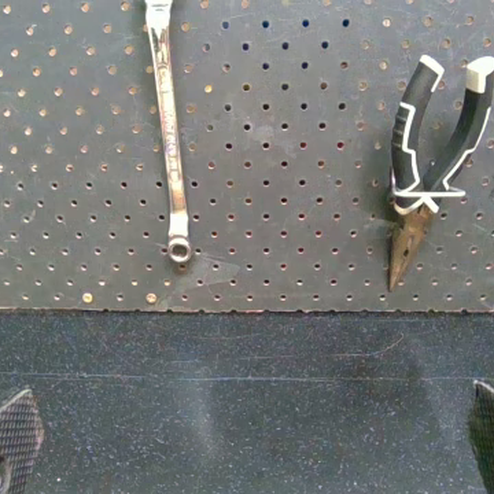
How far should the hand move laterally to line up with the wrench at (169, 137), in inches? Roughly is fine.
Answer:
3 in to the left.
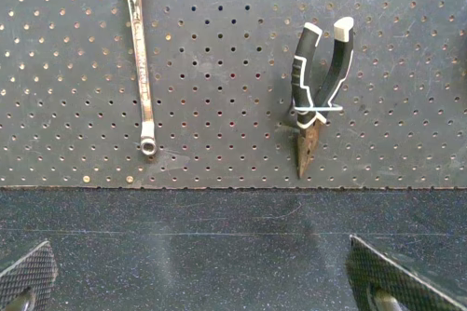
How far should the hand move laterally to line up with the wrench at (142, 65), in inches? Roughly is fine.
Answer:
3 in to the left.
